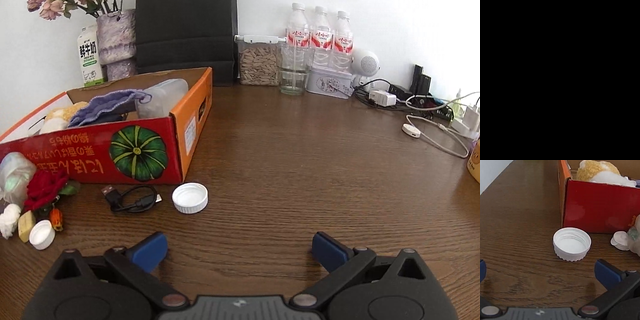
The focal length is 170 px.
**Question:** Looking at this photo, is the brown wooden table at [514, 202] or the point at [540, 265] farther from where the picture was taken?
a) the point at [540, 265] b) the brown wooden table at [514, 202]
**Answer:** b

**Question:** How long would a straight line from the brown wooden table at [514, 202] to the point at [501, 296] be?
a) 3.5 cm b) 16.8 cm c) 9.9 cm d) 5.9 cm
**Answer:** b

**Question:** For the point at [558, 189] and the point at [555, 285], whose distance to the camera is larger?
a) the point at [555, 285] b) the point at [558, 189]
**Answer:** b

**Question:** camera to the point at [527, 229] distance pls
a) 43.2 cm b) 21.6 cm c) 30.6 cm d) 15.3 cm
**Answer:** b

**Question:** Estimate the camera's range to the point at [501, 296].
a) 29.4 cm b) 14.3 cm
**Answer:** b

**Question:** What's the distance from my viewpoint to the point at [562, 285]?
a) 16.0 cm b) 25.1 cm c) 39.4 cm
**Answer:** a

**Question:** How far is the point at [527, 229] away from the point at [540, 265]?
a) 10.1 cm b) 3.6 cm c) 6.0 cm d) 2.1 cm
**Answer:** c

**Question:** So how far away from us is the point at [566, 302] in this picture?
a) 6.7 cm b) 14.6 cm c) 32.1 cm
**Answer:** b

